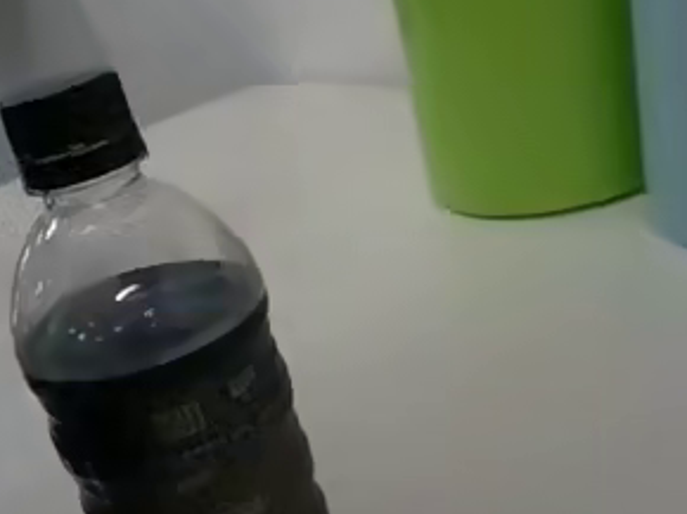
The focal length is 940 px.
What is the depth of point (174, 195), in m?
0.240
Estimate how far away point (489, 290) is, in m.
0.478
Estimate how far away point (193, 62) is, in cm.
119.2
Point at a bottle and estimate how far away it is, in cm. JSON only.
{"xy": [152, 354], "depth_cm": 22.4}
